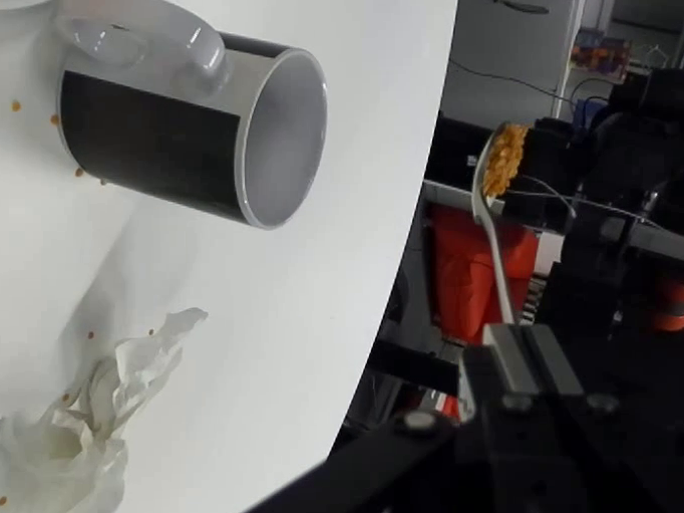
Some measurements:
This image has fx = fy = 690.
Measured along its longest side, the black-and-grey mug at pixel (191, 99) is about 12.8 centimetres.
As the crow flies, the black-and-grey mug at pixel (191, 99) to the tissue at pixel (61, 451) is 20.4 centimetres.
